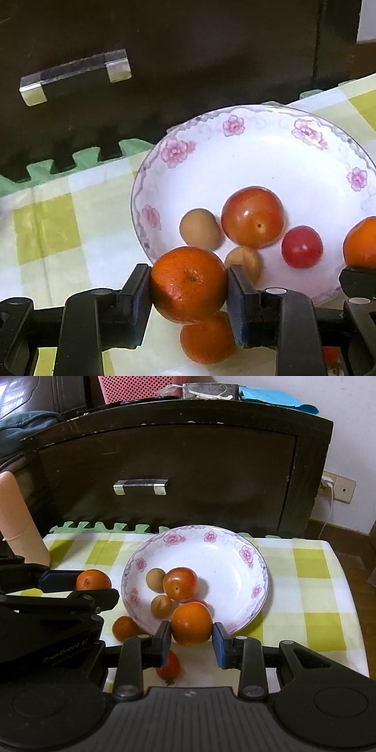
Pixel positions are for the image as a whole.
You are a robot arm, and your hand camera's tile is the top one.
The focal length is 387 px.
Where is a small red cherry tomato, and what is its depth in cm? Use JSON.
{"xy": [302, 246], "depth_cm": 24.1}
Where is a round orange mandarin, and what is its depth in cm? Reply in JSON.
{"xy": [189, 285], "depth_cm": 14.0}
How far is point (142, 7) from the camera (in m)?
0.277
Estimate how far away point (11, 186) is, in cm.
33.1
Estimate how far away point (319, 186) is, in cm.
29.5
